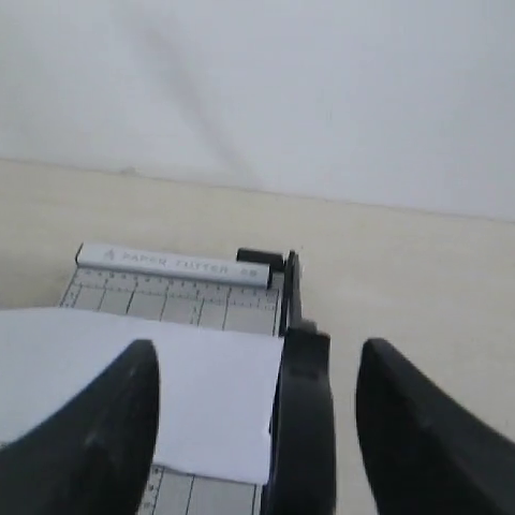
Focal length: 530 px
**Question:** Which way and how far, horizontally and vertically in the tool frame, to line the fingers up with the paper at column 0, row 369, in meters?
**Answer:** Left: 0.188 m / down: 0.155 m.

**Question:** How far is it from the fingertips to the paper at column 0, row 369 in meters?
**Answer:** Approximately 0.336 m.

